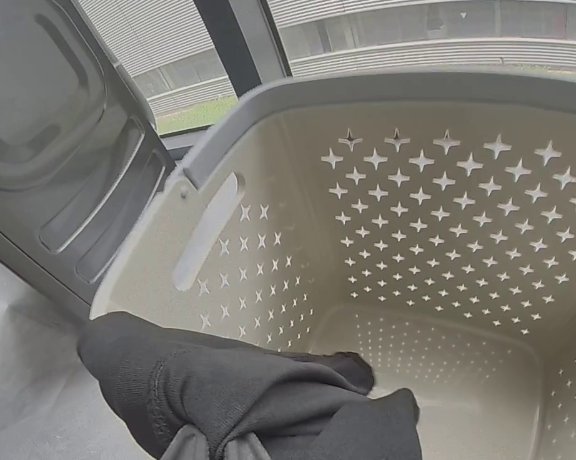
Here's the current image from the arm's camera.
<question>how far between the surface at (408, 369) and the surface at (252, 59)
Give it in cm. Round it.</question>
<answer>roughly 59 centimetres</answer>
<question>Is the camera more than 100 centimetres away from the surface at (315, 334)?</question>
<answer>no</answer>
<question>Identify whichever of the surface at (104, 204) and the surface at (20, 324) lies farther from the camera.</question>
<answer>the surface at (20, 324)</answer>
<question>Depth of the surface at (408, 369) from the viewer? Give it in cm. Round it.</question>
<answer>roughly 42 centimetres</answer>
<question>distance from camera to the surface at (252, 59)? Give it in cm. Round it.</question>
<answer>roughly 59 centimetres</answer>
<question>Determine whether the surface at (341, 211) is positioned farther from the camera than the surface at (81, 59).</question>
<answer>no</answer>
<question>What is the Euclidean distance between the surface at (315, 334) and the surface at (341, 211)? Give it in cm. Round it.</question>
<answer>roughly 21 centimetres</answer>
